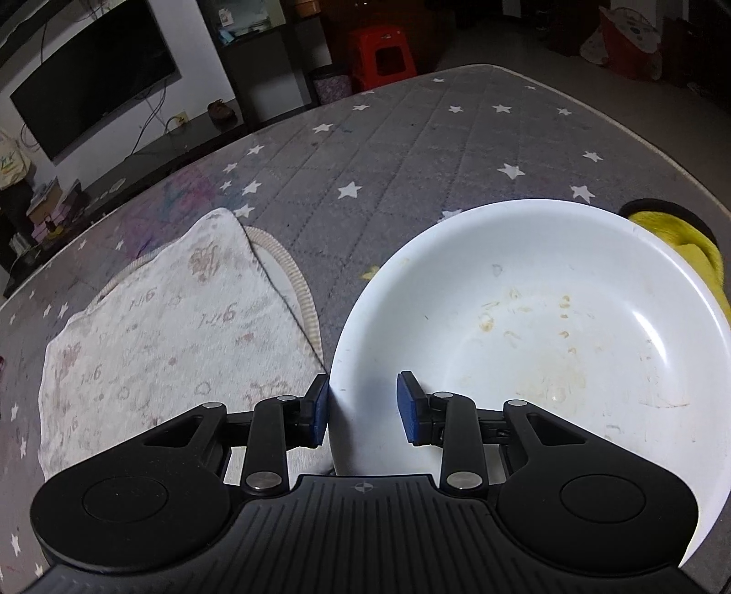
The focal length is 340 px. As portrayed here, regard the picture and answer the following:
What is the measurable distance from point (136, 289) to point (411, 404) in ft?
0.99

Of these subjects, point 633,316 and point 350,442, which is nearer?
point 350,442

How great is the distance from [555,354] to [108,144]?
2.44m

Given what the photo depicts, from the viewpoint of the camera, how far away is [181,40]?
1327mm

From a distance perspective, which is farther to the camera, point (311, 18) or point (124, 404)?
point (311, 18)

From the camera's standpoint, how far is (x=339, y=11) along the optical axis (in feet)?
4.88

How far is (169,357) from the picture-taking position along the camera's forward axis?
0.23m

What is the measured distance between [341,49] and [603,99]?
1858 millimetres

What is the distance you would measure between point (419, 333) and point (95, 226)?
53.2 cm

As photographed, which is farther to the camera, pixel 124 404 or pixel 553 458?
pixel 124 404

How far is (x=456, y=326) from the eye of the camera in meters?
0.17

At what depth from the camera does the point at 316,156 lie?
0.35m

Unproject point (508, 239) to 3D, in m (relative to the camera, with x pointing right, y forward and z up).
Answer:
(0.079, 0.173, 0.034)

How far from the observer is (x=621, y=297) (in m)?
0.16

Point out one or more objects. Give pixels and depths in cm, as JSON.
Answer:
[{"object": "grey quilted star-printed table cover", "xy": [388, 151], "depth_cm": 32.5}, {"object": "pale patterned cloth", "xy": [160, 329], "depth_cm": 25.0}]

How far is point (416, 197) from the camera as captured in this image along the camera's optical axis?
0.901 feet

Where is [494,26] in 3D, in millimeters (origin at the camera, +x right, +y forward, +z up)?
(1718, 3140, 3603)

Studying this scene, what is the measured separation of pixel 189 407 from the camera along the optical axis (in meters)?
0.20
